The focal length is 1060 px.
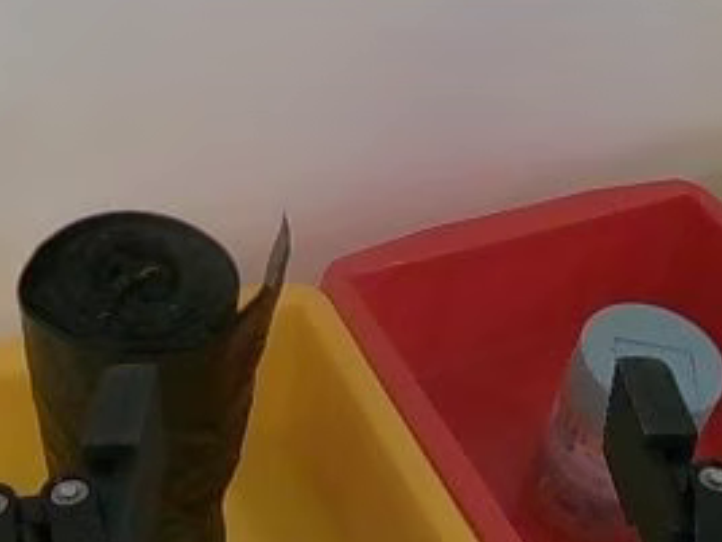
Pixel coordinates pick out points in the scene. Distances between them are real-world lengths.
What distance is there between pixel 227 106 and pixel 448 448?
0.14 meters

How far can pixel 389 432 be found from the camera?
347 mm

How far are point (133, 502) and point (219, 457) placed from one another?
99mm

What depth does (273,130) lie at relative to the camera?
399 millimetres

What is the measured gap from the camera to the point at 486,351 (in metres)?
0.46

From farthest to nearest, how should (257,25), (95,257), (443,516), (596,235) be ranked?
(596,235), (257,25), (443,516), (95,257)

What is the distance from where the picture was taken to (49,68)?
0.34 metres

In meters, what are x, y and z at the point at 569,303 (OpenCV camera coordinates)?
(0.092, 0.014, 0.468)

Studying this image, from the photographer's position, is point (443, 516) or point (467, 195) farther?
point (467, 195)

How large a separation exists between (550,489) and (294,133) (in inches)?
6.57

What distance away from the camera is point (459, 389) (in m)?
0.45

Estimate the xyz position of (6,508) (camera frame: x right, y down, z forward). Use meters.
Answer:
(-0.051, 0.034, 0.152)

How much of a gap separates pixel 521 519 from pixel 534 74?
18.1 centimetres

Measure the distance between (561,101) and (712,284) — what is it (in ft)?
0.34

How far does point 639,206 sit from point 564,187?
0.184 feet

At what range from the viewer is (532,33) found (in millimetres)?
427

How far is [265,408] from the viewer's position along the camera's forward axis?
408 millimetres

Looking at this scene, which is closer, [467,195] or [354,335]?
[354,335]

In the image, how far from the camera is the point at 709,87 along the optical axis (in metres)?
0.50

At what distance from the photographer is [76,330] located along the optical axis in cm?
22.8

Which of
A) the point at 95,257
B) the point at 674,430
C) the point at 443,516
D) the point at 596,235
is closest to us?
the point at 674,430

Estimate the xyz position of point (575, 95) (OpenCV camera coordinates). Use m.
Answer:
(0.093, -0.076, 0.462)
